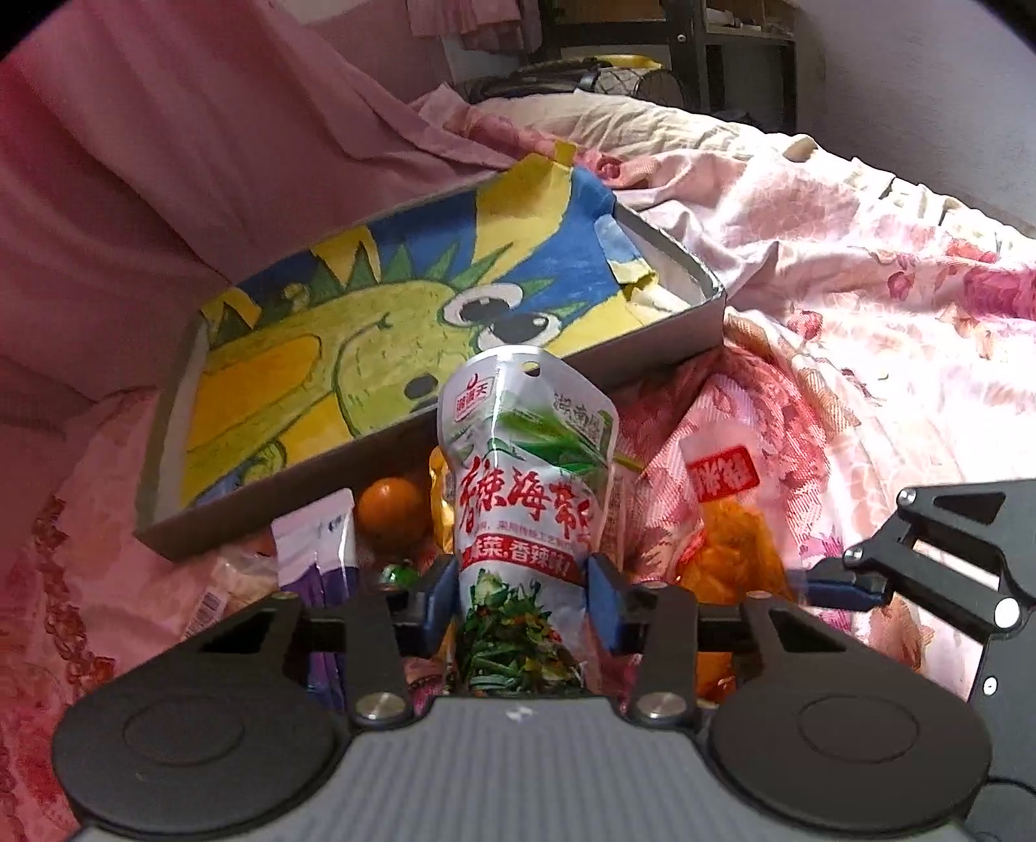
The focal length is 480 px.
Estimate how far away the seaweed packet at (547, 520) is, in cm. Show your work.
Real size ≈ 4.8 cm
Edge pixels: (455, 519), (604, 521)
Size in the image = sqrt((604 - 455)^2 + (521 - 519)^2) = 149 px
Depth = focal length * real size / size in the image = 480 * 4.8 / 149 = 15.5 cm
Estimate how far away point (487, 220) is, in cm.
38.0
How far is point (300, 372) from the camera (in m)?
0.307
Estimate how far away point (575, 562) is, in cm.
14.0
